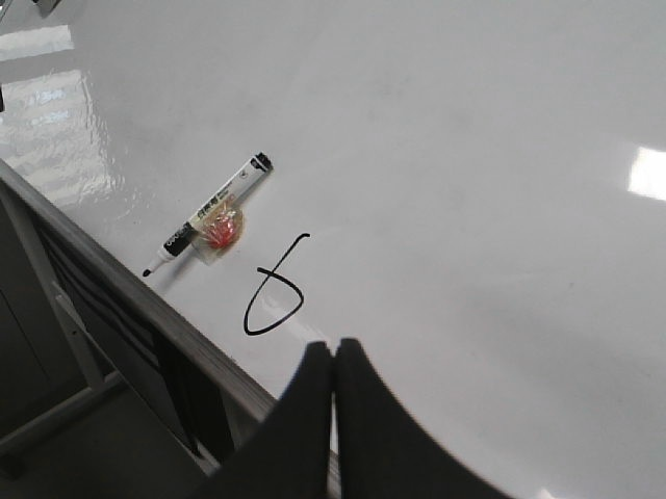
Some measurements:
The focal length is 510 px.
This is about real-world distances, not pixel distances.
Question: Please determine how far apart the point at 490,233 and the point at 245,261 are.
Answer: 0.190 meters

Question: Calculate the distance from the point at 430,482 to the point at 383,88.
Answer: 0.348 meters

Question: what depth is the point at 490,233 at
Answer: 0.303 meters

Question: Checking: how far is the point at 430,482 from my camera right now?
Answer: 0.063 meters

Question: Are the camera and the point at 245,261 separated by more than 0.9 meters?
Answer: no

Question: How far from the camera would you say the point at 65,466 is?
Answer: 1.250 meters

Question: Camera-to-point at 437,293 range?
Answer: 0.308 meters

Question: Work out how far the point at 383,88 is from the camera's viewpoint.
Answer: 0.380 meters

